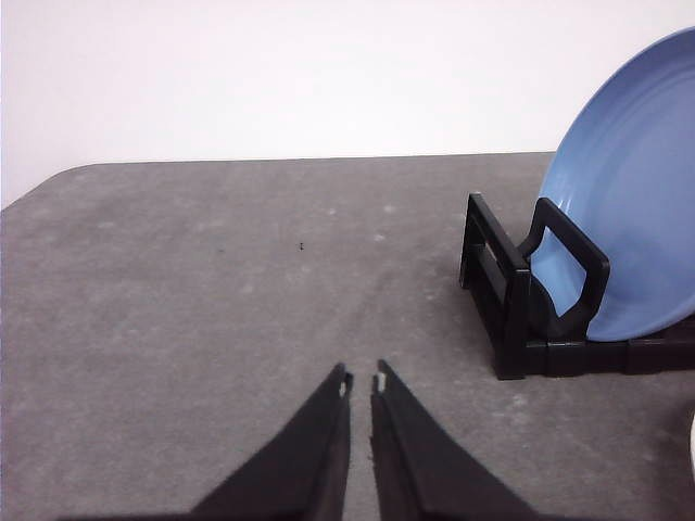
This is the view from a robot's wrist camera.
Of the point at (23, 124) and the point at (287, 291), the shallower in depth is the point at (287, 291).
Along the camera's viewing axis, the point at (234, 89) is 68.9 cm out.
From where the picture was taken, the point at (430, 319) is about 37.1 cm away.
